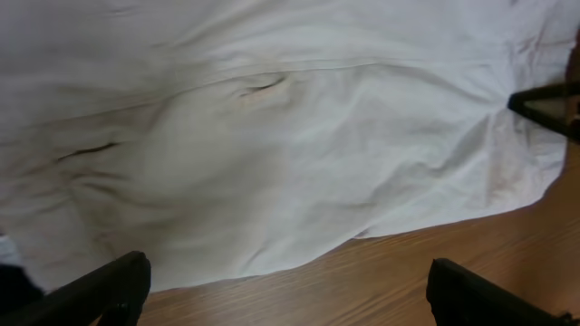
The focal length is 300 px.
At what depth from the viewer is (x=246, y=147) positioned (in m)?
0.261

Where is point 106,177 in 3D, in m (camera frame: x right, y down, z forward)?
(-0.148, 0.011, 0.233)

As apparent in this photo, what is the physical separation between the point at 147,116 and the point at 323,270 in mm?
235

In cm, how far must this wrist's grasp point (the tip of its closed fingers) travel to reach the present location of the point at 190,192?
18.4

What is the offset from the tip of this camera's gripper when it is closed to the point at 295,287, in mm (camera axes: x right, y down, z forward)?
(6, 101, 226)

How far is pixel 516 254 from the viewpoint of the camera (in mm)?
427

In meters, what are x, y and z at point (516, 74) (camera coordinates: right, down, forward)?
(0.256, -0.102, 0.332)

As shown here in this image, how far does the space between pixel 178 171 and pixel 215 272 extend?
108 mm

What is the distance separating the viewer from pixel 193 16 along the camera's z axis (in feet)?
0.724

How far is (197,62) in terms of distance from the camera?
0.230m

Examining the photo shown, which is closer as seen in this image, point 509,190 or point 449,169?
point 449,169

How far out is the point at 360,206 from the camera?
0.317 m

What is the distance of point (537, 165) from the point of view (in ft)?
1.267

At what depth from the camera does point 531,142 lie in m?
0.372

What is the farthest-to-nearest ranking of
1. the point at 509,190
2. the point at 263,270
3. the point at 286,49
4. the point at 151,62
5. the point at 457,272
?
the point at 509,190, the point at 263,270, the point at 286,49, the point at 151,62, the point at 457,272

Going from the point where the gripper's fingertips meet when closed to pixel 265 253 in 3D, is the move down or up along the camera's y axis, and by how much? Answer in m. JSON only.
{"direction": "down", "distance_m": 0.056}

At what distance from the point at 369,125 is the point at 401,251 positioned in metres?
0.167

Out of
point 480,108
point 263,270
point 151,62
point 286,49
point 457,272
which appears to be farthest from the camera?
point 480,108

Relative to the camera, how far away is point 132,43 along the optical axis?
0.214 metres

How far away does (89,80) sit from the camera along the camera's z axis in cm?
21.2

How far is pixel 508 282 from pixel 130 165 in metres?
0.532

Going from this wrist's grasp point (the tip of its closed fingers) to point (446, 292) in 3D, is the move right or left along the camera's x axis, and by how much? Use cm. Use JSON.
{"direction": "right", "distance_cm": 4.6}

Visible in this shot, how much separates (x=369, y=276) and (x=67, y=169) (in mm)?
321

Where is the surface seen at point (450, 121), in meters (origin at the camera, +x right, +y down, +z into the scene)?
(0.176, -0.047, 0.322)

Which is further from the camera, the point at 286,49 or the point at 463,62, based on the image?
the point at 463,62

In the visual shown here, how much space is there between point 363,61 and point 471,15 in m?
0.128

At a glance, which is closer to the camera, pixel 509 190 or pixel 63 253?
pixel 63 253
